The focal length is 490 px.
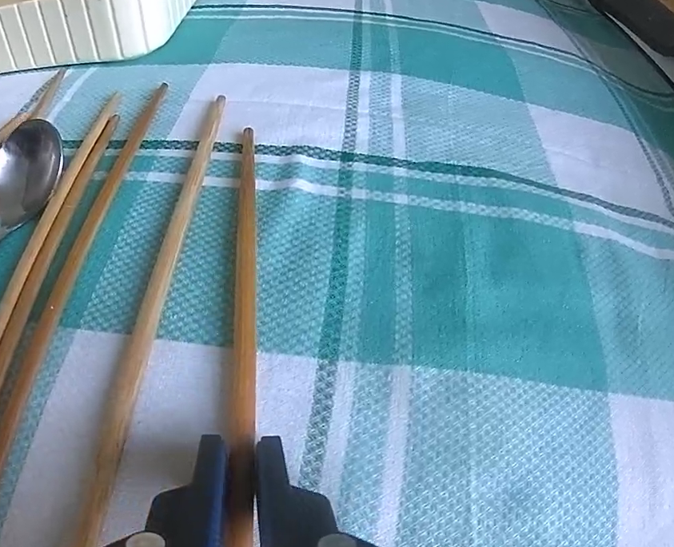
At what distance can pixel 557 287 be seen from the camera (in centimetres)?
17.2

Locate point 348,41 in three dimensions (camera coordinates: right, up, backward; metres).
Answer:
(0.012, 0.141, -0.277)

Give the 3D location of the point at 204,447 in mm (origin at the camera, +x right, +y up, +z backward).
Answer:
(-30, -40, -104)

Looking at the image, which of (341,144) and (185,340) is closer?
(185,340)

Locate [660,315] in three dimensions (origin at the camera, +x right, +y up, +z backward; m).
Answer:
(0.135, -0.013, -0.170)

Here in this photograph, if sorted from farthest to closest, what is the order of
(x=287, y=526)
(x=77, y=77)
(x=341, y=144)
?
(x=77, y=77) > (x=341, y=144) > (x=287, y=526)

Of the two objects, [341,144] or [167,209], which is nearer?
[167,209]

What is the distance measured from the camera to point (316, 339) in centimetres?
14.7

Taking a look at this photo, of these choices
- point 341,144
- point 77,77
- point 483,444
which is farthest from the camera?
point 77,77

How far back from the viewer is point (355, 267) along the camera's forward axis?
0.17 meters

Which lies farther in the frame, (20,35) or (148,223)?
(20,35)

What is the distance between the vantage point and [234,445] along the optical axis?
0.12 metres

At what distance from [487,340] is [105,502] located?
123 millimetres

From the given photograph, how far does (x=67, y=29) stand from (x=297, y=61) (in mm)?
133

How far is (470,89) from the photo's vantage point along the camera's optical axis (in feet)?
0.84

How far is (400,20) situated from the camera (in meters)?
0.31

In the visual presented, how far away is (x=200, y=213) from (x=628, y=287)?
0.17 m

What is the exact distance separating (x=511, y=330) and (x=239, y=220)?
10.1 centimetres

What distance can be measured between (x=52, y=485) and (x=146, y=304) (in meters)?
0.06

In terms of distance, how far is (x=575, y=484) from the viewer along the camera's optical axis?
0.12 meters

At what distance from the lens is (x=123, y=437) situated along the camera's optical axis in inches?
4.69

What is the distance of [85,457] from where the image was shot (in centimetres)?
11.4
